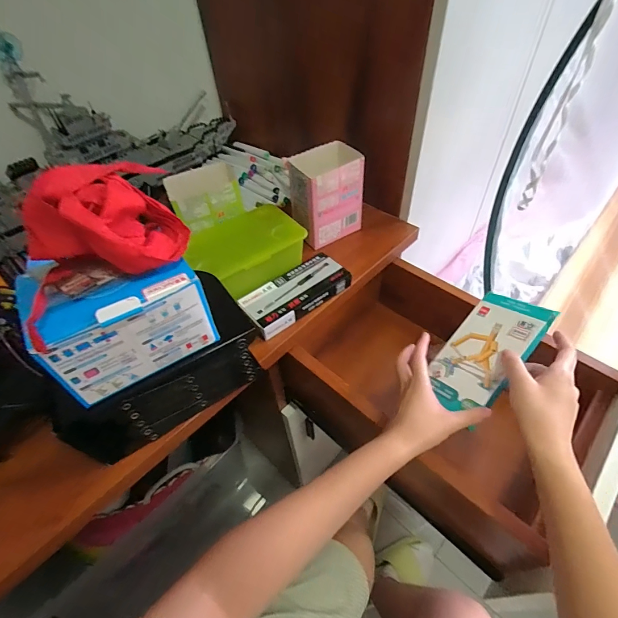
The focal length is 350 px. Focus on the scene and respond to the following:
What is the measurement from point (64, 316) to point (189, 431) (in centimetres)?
19.5

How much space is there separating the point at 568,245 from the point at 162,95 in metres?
0.992

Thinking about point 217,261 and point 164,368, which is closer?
point 164,368

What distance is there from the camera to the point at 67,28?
1.767 feet

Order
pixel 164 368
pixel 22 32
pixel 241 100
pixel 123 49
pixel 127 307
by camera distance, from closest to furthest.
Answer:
pixel 127 307, pixel 164 368, pixel 22 32, pixel 123 49, pixel 241 100

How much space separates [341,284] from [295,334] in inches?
3.90

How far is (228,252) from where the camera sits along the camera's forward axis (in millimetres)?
466

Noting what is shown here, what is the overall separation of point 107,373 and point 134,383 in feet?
0.096

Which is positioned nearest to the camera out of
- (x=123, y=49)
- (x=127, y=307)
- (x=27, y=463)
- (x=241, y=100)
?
(x=127, y=307)

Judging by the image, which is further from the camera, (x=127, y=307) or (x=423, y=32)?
(x=423, y=32)

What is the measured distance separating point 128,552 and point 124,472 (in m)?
0.558

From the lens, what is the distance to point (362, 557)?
0.605 meters

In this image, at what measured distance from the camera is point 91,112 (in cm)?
59.8

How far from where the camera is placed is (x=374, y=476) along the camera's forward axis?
13.64 inches

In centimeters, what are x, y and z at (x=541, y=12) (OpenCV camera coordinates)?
(40.1, -51.1, 60.6)

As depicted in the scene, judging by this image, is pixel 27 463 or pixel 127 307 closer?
pixel 127 307

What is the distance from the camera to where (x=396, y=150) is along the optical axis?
0.559 meters

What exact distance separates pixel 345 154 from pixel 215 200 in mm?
232

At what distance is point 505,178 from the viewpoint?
52.6cm

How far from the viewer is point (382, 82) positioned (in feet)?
1.663

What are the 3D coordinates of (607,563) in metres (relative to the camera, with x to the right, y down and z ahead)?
(0.225, 0.192, 0.265)

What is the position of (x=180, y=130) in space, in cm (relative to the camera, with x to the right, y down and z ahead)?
(-27.1, -37.5, 74.0)

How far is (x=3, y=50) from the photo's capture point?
0.512 m
